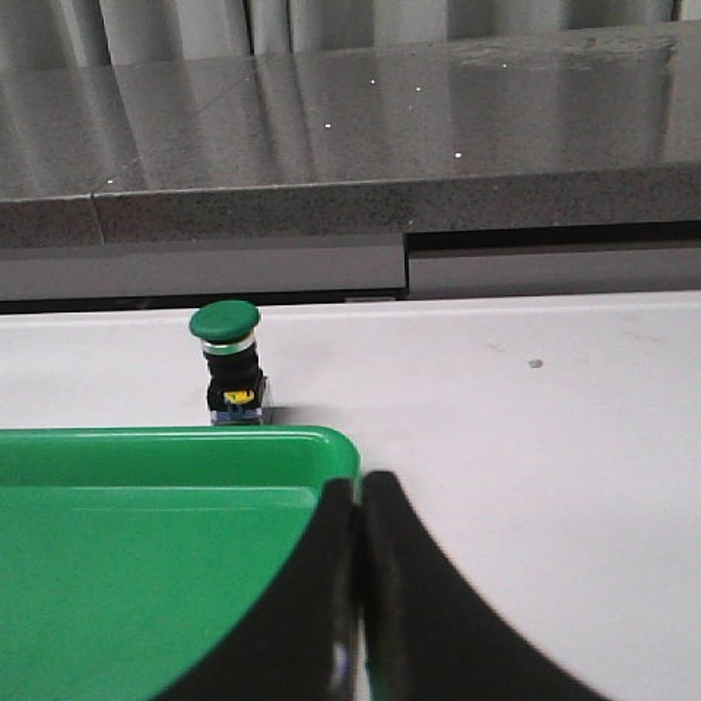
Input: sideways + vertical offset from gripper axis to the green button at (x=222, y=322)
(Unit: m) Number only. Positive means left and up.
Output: [0.075, -0.059]
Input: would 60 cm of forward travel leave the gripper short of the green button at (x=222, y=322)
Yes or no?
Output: no
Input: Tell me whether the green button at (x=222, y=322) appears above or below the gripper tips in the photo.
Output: above
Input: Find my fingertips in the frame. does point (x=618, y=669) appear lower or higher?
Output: lower
